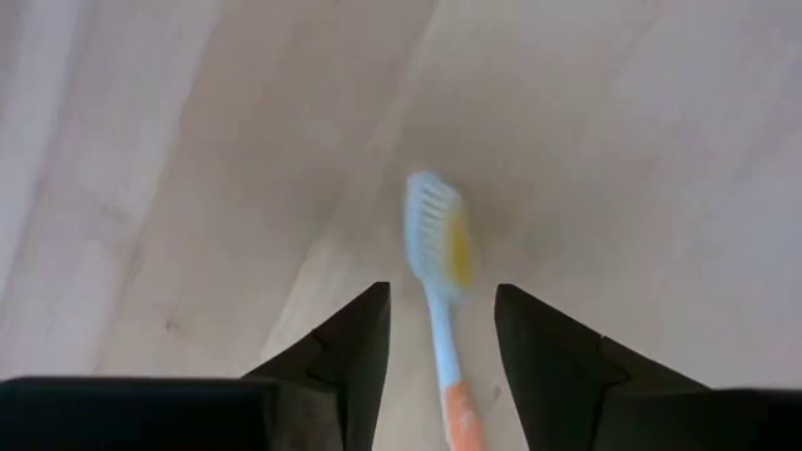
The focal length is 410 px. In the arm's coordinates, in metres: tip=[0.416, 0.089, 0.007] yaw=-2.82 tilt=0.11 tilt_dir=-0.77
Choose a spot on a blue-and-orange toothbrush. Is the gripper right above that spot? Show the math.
Blue-and-orange toothbrush: at (441, 301)
Spot straight below the gripper: (441, 285)
Offset right in the picture ≈ 0.001 m
Offset up in the picture ≈ -0.004 m
Picture right, in the arm's axes = (cos(yaw), sin(yaw)) = (cos(-2.82), sin(-2.82)) = (-0.949, -0.316)
Picture up, in the arm's axes = (-sin(yaw), cos(yaw)) = (0.316, -0.949)
Move = offset right × picture right + offset up × picture up = 0.001 × (-0.949, -0.316) + (-0.004) × (0.316, -0.949) = (-0.002, 0.003) m
Goal = tip + move = (0.416, 0.089) + (-0.002, 0.003) = (0.414, 0.092) m
Length of the move = √((-0.002)² + 0.003²) = 0.004 m
Lined up (within 0.02 m)? 0.004 < 0.02, so yes
